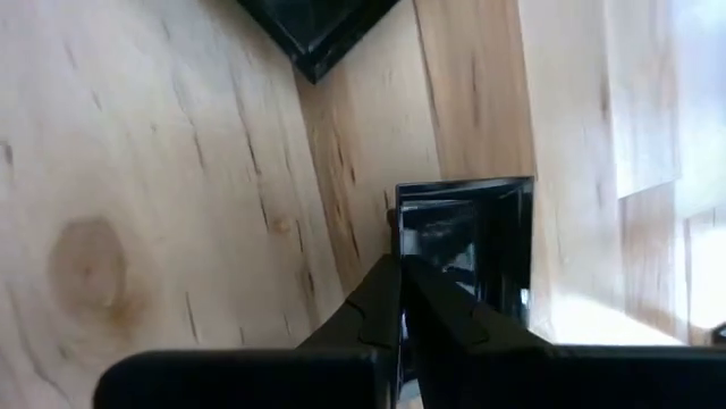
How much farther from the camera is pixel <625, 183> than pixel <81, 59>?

Something like 7.3 cm.

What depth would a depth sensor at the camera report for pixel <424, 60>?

About 12.4 cm from the camera.

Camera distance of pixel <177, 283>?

10.5 cm.

